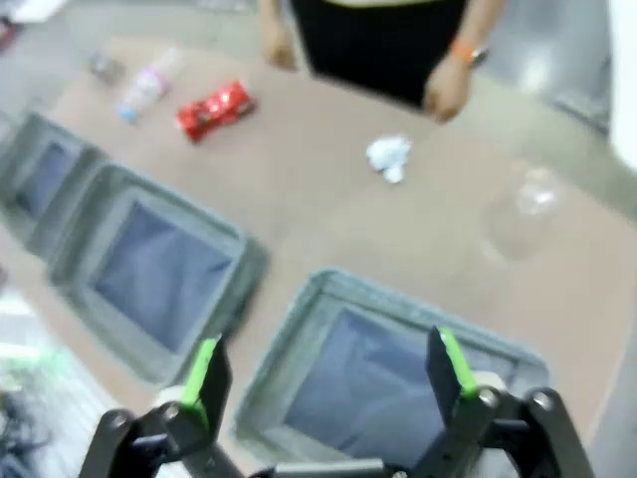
Depth to the surface at column 463, row 192, please.
[a] 17.8 cm [b] 74.9 cm [c] 46.3 cm [d] 28.7 cm
Answer: [c]
What's the spatial distance between the surface at column 347, row 80 and the surface at column 278, row 75?
[a] 8.2 cm [b] 16.1 cm [c] 31.4 cm [d] 61.4 cm
Answer: [b]
Tell me if the surface at column 22, row 364 is nearer to the camera than 35 cm.
[a] Yes [b] No
Answer: [b]
